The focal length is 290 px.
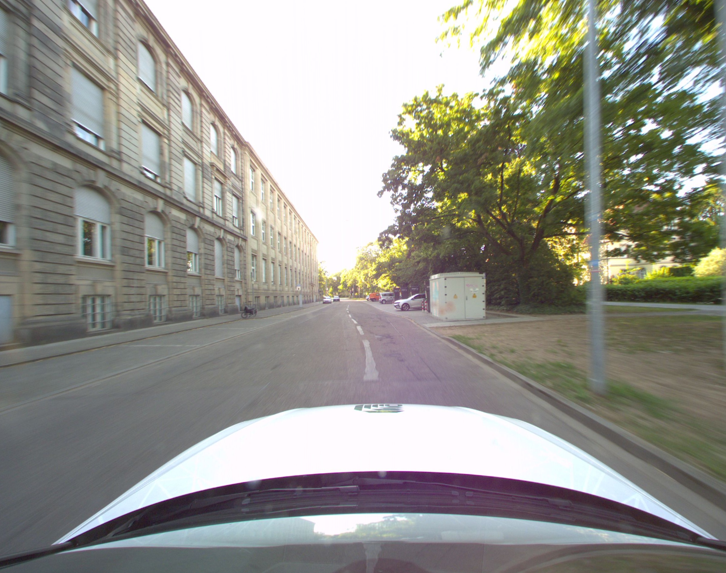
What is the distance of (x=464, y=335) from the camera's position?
9270 millimetres

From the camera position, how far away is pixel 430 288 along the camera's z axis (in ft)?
58.9

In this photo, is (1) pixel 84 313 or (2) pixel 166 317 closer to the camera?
(1) pixel 84 313

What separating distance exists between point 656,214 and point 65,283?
2243cm

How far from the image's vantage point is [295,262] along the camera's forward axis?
50.3m

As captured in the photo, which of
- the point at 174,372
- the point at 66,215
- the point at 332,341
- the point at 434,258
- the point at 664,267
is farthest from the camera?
the point at 664,267

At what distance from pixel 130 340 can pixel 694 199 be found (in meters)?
22.6

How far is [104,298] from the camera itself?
12.7 meters

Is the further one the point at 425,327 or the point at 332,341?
the point at 425,327

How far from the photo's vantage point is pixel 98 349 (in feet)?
31.2

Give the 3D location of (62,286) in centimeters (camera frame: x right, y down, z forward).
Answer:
(-1042, -1, 1068)

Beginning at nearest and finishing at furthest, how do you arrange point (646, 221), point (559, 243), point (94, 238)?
point (94, 238), point (646, 221), point (559, 243)

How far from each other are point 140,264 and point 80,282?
2.99 metres

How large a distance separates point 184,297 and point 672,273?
46.9 meters

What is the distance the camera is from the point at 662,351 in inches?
214

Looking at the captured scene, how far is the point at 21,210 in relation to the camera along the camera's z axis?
9721mm

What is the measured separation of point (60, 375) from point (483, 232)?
19.0 metres

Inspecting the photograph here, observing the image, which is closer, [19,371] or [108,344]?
[19,371]

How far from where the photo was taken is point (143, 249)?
14.6 meters

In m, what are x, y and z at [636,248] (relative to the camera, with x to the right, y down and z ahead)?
(15.94, -2.19, 16.57)

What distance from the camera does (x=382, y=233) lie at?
2025 cm

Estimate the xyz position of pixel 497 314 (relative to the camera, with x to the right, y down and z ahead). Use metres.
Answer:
(7.87, 1.64, 16.89)

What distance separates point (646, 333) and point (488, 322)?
19.5ft
